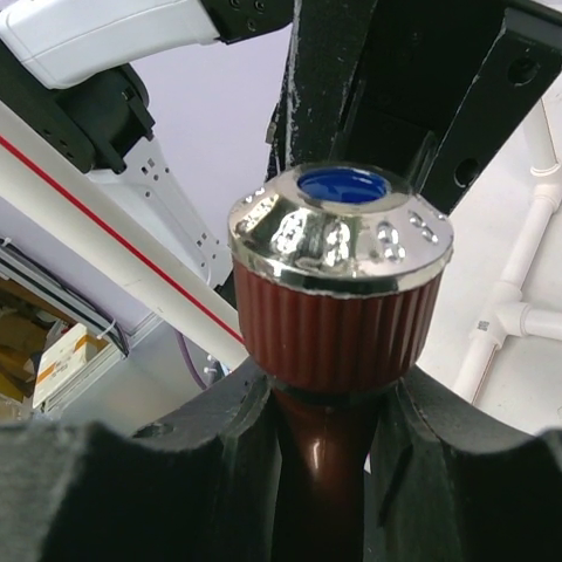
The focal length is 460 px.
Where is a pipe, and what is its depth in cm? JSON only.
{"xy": [0, 149], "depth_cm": 14.3}
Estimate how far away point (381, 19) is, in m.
0.134
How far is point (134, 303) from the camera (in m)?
0.876
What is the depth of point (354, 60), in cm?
13.0
